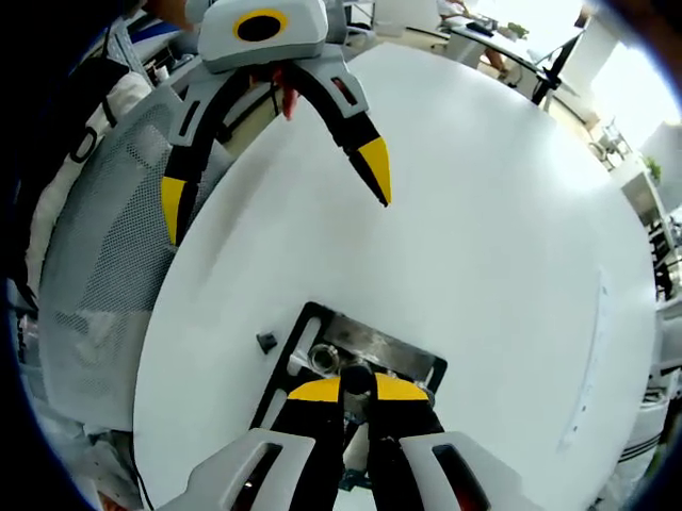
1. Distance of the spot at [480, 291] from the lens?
203 millimetres
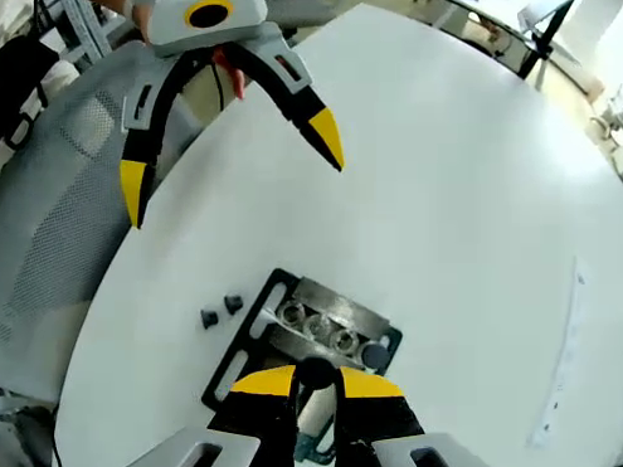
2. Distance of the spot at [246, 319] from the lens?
232 millimetres
